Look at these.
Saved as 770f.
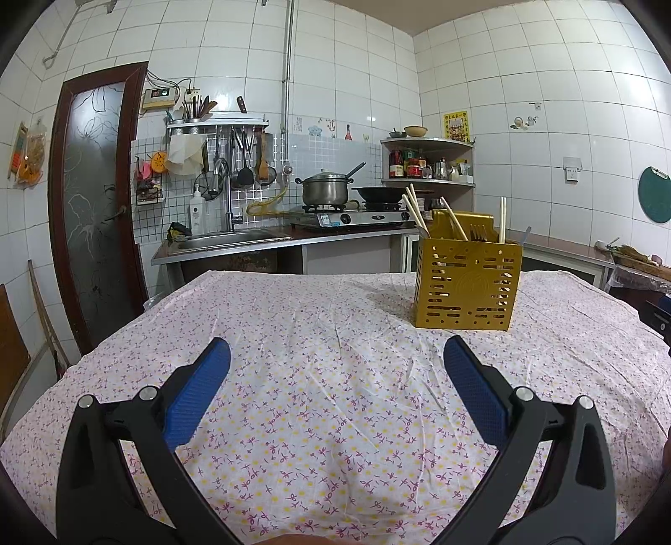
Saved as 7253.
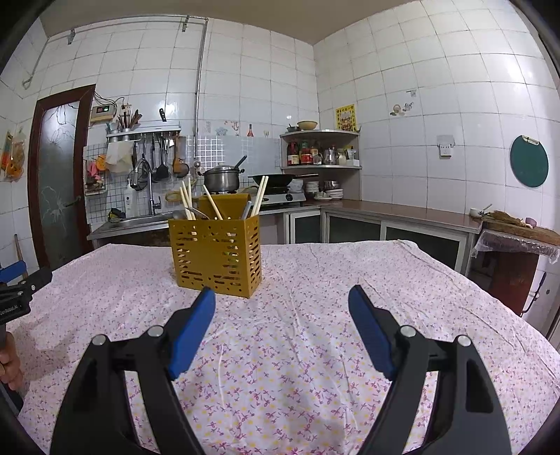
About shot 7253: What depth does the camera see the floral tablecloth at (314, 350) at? Maybe 218 millimetres.
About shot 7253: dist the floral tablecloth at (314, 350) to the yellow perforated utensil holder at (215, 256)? It comes to 217 millimetres.
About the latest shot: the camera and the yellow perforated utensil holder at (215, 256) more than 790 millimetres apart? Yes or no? No
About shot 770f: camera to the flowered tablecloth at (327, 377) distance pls The camera is 254 millimetres from the flowered tablecloth at (327, 377).
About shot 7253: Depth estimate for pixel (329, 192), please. About 2006 millimetres.
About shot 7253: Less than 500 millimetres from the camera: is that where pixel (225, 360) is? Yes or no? Yes
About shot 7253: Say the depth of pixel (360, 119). About 1761 millimetres from the camera.
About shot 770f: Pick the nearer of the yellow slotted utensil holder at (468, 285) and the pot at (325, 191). Going with the yellow slotted utensil holder.
